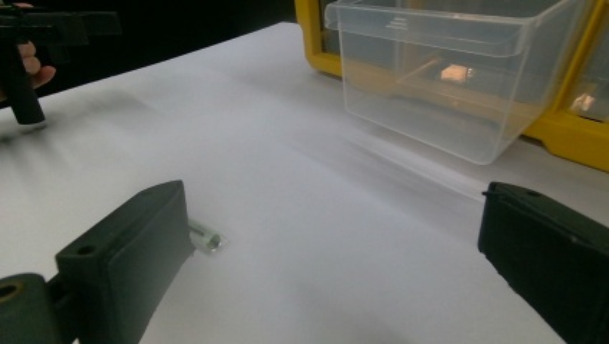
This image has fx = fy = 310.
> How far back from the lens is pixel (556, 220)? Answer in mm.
Approximately 68 millimetres.
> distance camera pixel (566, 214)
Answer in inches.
The camera is 2.8 inches from pixel (566, 214).
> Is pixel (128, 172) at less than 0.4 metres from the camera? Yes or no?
yes
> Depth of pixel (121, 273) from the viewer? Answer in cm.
6.2 centimetres from the camera.
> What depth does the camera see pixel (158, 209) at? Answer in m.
Somewhere near 0.077 metres.
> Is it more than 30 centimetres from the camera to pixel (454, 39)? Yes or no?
no
